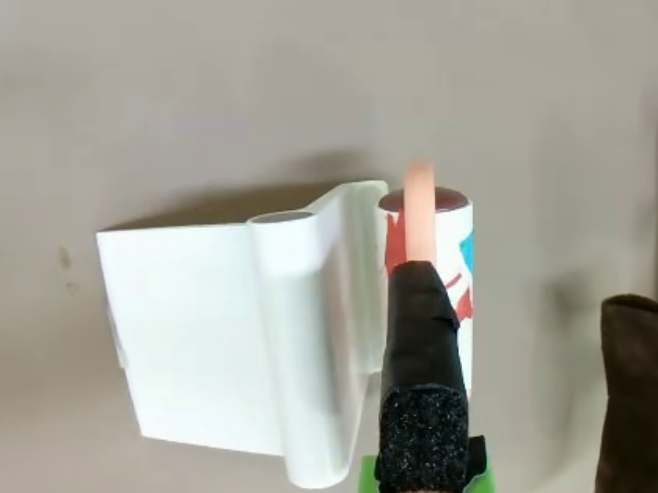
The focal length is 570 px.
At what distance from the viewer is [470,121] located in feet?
1.078

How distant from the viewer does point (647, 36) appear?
1.304ft

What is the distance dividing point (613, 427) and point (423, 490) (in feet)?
1.052

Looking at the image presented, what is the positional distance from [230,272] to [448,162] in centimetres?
16.2

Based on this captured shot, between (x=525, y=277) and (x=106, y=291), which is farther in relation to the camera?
(x=525, y=277)

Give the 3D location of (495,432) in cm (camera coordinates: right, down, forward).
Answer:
(11.7, 13.1, 37.6)

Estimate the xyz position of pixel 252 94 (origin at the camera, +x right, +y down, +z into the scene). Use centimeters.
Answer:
(-3.8, -7.4, 26.9)

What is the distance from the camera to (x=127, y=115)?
0.245m

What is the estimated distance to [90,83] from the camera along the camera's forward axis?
0.235 m

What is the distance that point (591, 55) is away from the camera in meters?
0.368

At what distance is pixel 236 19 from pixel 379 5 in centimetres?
8.1

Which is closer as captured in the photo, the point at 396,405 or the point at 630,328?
the point at 396,405

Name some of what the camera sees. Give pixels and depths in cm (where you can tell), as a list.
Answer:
- lint roller (424,241)
- white folded holder (241,333): 22.4 cm

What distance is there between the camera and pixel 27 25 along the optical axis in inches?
8.55

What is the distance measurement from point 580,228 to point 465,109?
0.136 meters

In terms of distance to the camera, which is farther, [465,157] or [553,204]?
[553,204]

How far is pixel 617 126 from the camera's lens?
1.282 ft

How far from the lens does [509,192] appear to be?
0.350 metres
